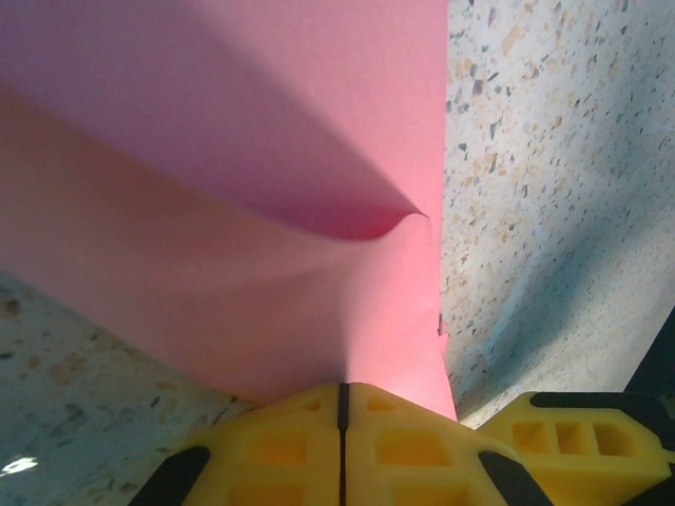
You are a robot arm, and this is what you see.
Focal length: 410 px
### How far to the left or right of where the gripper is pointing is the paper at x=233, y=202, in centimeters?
1.5 cm left

